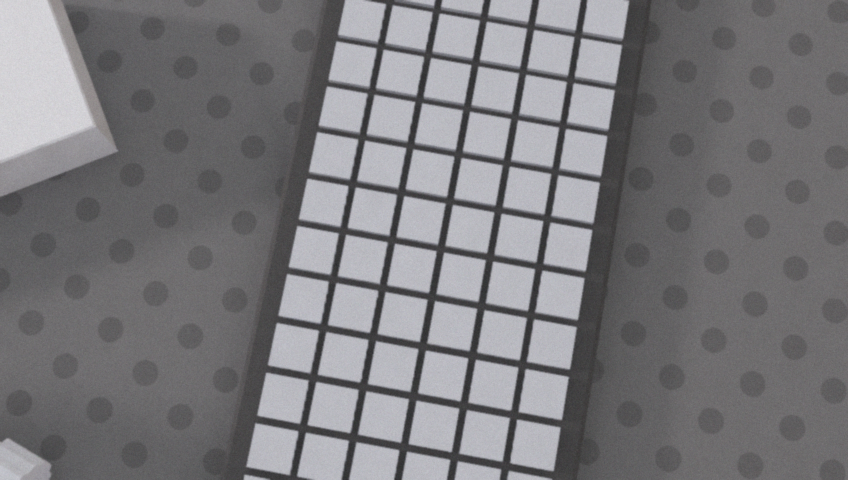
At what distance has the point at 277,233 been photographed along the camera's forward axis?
47.2 centimetres

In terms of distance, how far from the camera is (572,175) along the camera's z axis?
1.565 ft

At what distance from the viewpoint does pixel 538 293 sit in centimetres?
46.7

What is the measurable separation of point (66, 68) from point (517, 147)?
17.4 cm

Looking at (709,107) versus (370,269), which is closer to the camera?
(370,269)

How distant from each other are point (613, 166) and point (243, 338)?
0.521 ft

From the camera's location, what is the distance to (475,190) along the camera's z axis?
1.551 feet

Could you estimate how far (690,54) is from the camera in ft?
1.648

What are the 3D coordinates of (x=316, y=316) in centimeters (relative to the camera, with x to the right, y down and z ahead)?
(-4.0, 2.9, 46.2)

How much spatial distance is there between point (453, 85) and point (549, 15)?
0.048 meters

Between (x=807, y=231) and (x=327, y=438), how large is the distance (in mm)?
205

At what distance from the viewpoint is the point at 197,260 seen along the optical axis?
1.588 ft

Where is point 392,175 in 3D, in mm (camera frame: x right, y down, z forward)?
(-12, -25, 474)

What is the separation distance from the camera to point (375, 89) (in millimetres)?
484

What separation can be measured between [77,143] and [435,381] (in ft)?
0.536

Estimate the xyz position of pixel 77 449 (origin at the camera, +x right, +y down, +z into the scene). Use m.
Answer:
(-0.132, 0.080, 0.469)

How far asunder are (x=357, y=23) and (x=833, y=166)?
0.199 meters

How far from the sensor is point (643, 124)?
1.628 feet

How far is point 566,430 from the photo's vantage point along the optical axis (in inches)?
17.98

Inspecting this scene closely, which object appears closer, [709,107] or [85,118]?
[85,118]
